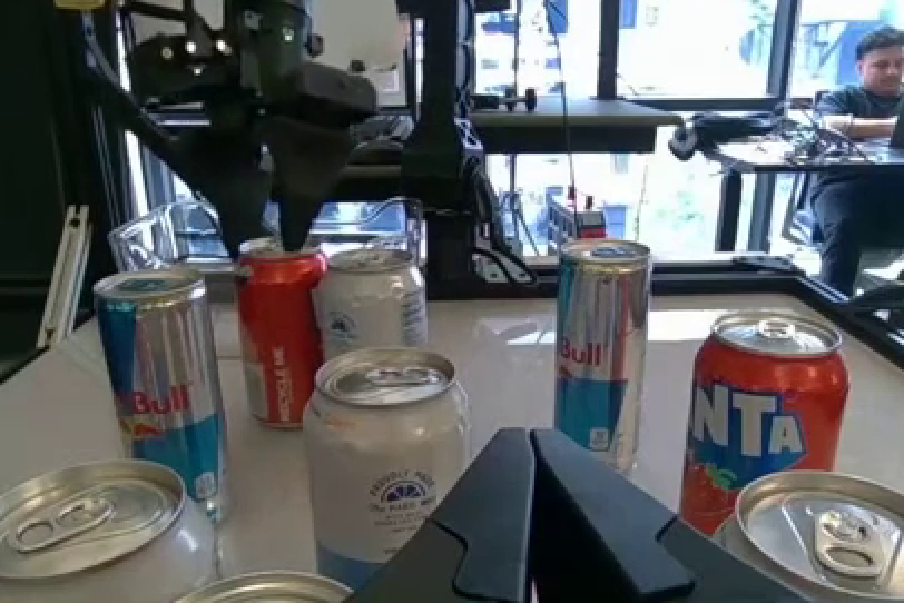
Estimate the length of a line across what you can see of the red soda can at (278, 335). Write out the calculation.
Physical size ~ 12.1 cm
Opposite edges: (274, 426), (282, 248)
Size in the image = sqrt((282 - 274)**2 + (426 - 248)**2) = 178 px
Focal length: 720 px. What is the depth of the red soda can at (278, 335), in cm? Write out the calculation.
Distance = focal length * physical size / size in the image = 720 * 12.1 / 178 = 48.9 cm
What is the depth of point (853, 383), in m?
0.549
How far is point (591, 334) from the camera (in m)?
0.403
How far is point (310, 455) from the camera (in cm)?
27.0
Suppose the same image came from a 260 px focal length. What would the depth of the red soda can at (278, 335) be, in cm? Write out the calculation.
Distance = focal length * physical size / size in the image = 260 * 12.1 / 178 = 17.7 cm
